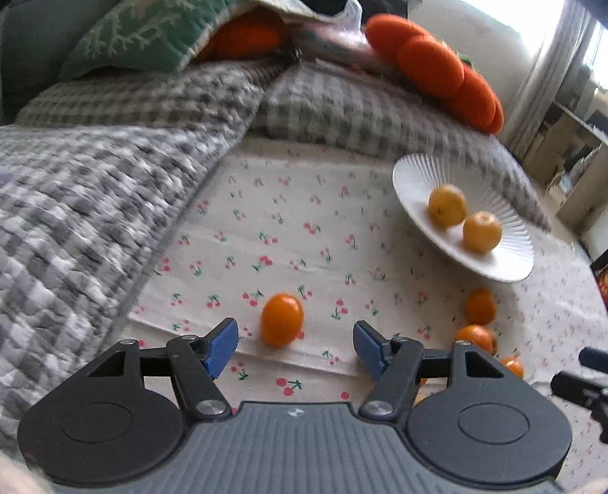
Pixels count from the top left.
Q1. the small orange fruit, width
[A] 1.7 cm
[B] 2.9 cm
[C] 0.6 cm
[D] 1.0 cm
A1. B

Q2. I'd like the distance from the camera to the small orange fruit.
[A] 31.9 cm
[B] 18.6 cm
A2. B

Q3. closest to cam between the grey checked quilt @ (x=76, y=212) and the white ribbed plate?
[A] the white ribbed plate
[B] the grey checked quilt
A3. B

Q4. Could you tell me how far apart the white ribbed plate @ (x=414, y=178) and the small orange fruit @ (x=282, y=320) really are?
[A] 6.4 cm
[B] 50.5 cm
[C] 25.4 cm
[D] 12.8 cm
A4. C

